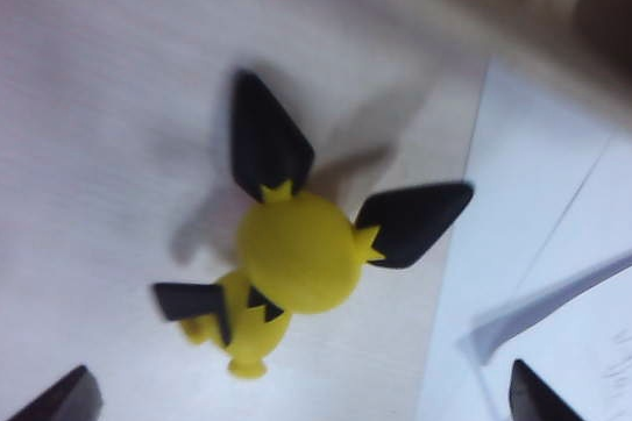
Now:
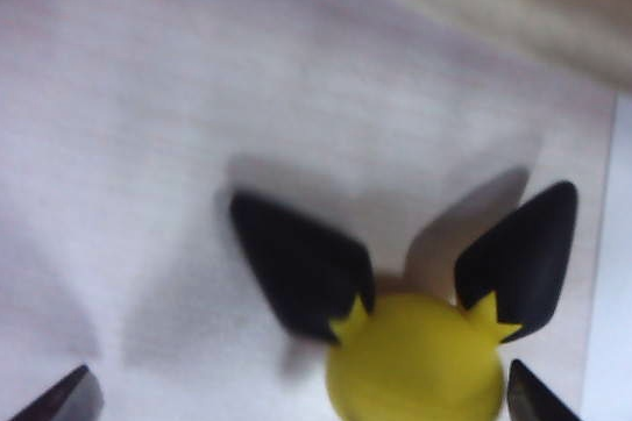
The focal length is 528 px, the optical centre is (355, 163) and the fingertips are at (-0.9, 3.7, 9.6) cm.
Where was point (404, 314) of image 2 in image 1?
[313, 208]
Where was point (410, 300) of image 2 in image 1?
[322, 202]
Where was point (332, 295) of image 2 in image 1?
[276, 171]
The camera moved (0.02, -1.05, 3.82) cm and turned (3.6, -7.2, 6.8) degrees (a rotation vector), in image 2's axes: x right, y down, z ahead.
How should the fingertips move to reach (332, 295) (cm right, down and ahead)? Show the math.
In image 1: (276, 171)
Lens distortion: small
Corrected for the turn = (276, 171) rotated by (-3.6, 7.2, -6.8) degrees = (346, 209)
Parallax in y = 209 - 295 = -86 px
Pixels from centre = 209 - 163 = 46 px
Depth = (focal length * move down - pixels from centre * move ahead) / parallax = (528 * (-1.05) - 46 * 3.82) / (-86) = (-554.4 - 175.72) / (-86) = -730.12 / (-86) = 8.5 cm
Right of the camera = (x - centre x) * depth / focal length = (332 - 355) * 8.5 / 528 = -0.4 cm
Down from the camera = (y - centre y) * depth / focal length = (295 - 163) * 8.5 / 528 = 2.1 cm
Offset = (right, down, depth) - fingertips = (-0.4, 2.1, 8.5) - (-0.9, 3.7, 9.6) = (0.5, -1.6, -1.1) cm
Would the fingertips close on that exact spot? no
